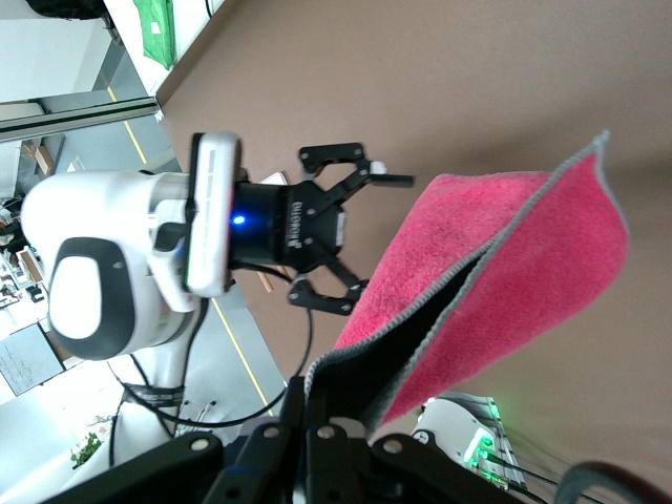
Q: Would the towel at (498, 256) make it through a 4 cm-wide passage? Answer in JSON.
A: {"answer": false}
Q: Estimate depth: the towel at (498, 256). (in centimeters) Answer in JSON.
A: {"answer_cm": 18.4}
